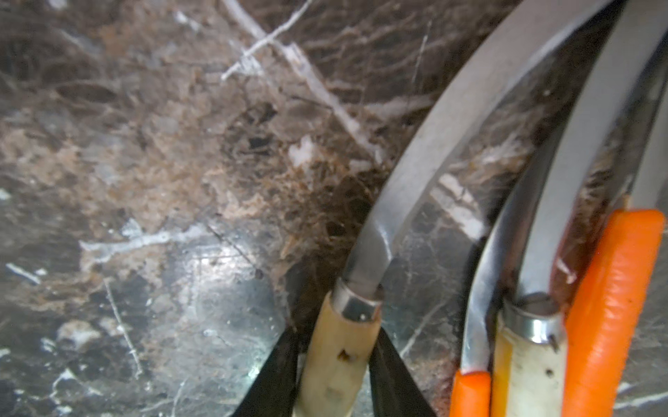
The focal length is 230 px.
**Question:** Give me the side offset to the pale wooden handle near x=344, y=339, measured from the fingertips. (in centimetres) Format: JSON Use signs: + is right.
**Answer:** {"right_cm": 0.3}

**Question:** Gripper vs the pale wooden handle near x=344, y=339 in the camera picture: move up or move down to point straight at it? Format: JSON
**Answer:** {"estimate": "up"}

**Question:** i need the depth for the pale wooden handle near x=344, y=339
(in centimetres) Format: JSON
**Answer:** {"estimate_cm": 7.4}

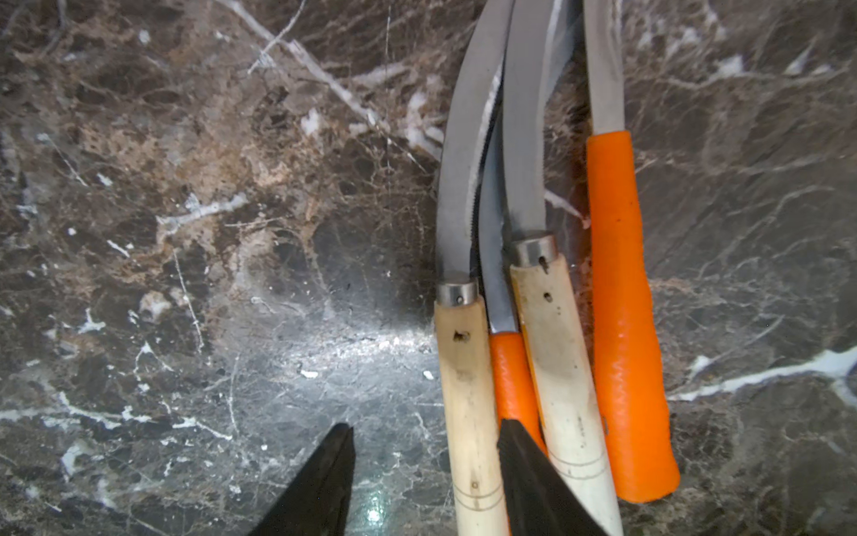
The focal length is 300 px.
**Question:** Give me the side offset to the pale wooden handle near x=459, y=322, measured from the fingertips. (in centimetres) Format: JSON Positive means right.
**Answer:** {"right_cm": 1.2}

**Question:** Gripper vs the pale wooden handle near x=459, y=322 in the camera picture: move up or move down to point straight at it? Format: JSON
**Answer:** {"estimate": "up"}

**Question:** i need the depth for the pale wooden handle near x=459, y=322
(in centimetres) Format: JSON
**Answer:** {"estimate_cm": 11.6}

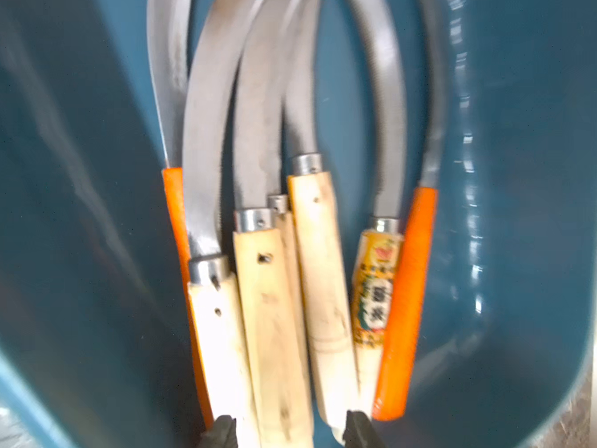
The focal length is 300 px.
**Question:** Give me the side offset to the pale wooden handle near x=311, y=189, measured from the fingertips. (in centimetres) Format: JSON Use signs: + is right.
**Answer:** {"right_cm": 0.8}

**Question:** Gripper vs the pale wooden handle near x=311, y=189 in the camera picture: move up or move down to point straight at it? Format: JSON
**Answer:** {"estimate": "up"}

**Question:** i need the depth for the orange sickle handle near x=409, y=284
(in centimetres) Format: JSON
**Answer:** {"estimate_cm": 18.7}

